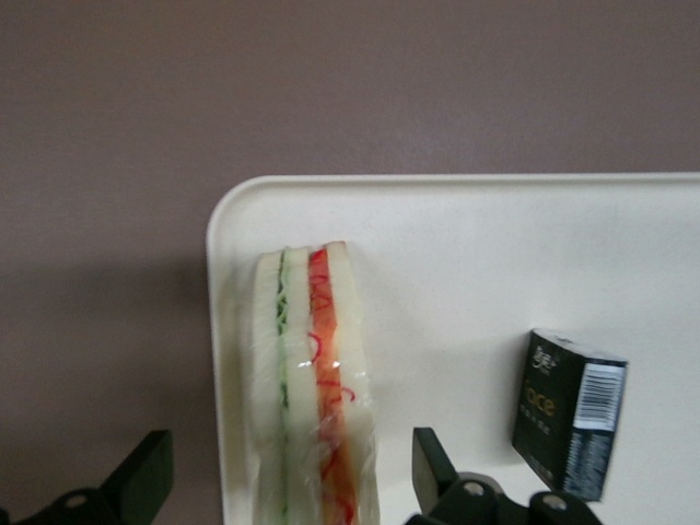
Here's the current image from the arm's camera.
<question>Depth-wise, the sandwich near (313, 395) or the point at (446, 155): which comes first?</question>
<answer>the sandwich near (313, 395)</answer>
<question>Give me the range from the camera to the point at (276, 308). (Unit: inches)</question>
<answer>roughly 7.1 in</answer>
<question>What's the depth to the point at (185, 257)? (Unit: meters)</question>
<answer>roughly 0.231 m</answer>
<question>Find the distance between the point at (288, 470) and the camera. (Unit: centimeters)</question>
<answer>roughly 15.6 cm</answer>
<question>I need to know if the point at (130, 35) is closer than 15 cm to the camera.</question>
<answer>no</answer>
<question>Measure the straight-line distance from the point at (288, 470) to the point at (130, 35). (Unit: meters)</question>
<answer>roughly 0.225 m</answer>
